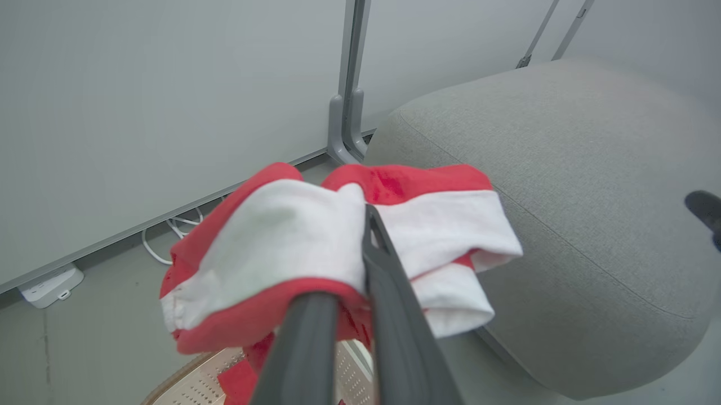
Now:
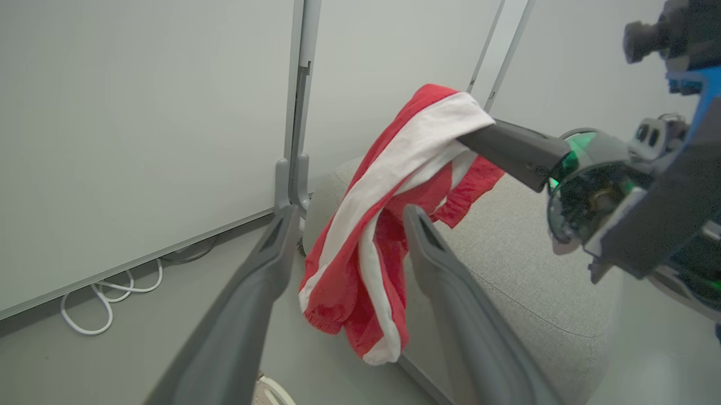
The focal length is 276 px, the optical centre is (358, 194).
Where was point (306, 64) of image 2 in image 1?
out of view
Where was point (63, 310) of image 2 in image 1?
[144, 242]
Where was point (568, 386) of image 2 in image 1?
[650, 362]
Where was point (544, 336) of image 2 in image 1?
[636, 313]
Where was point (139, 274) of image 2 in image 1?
[207, 210]
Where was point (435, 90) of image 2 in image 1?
moved
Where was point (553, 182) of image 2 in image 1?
moved
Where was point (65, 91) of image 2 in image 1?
[116, 27]
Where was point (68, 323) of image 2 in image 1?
[150, 253]
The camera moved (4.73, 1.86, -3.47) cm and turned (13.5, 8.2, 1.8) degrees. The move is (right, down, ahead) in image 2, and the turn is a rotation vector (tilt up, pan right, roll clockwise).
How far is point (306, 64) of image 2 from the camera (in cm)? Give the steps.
Same point in image 1: out of view, so can't triangulate
Estimated depth ≈ 69.0 cm
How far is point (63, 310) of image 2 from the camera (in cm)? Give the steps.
Same point in image 1: (144, 242)
Lens distortion: too large to triangulate
Estimated depth ≈ 53.8 cm
